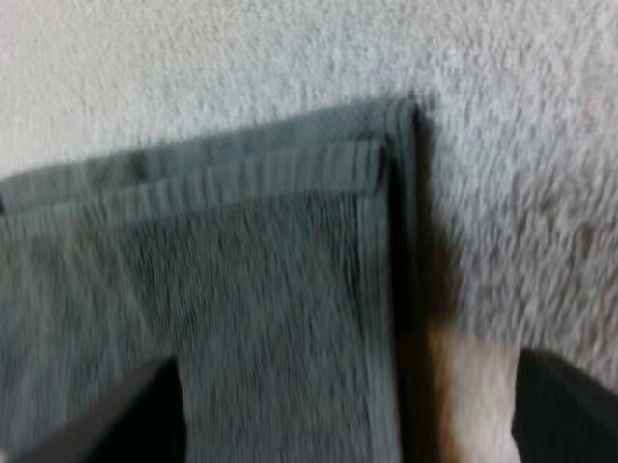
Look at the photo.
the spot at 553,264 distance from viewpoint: 5.5 in.
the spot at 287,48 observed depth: 7.6 in.
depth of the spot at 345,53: 7.0 in.
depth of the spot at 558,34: 5.4 in.
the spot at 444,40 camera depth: 6.1 in.
